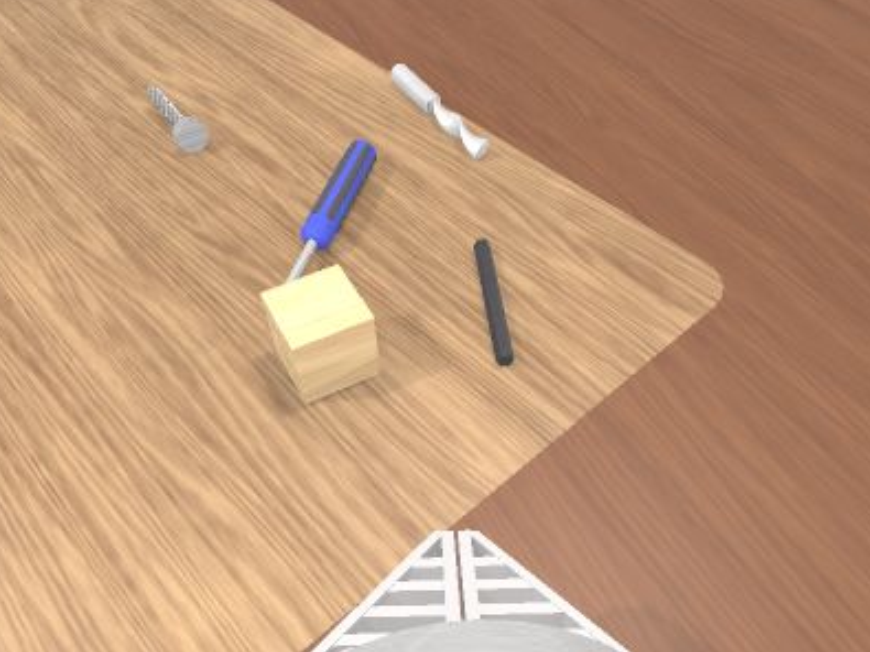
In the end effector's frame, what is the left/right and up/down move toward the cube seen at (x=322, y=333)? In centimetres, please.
Go 3.6 cm left and 1.3 cm up.
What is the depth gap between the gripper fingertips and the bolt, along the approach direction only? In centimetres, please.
21.1 cm in the pointing direction.
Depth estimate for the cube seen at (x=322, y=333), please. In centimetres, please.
About 21.9 cm from the camera.
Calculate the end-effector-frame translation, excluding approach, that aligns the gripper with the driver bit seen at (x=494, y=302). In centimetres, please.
The offset is 2.0 cm right and 0.8 cm up.
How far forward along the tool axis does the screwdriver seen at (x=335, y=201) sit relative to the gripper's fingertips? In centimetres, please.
Close to 16.4 cm.
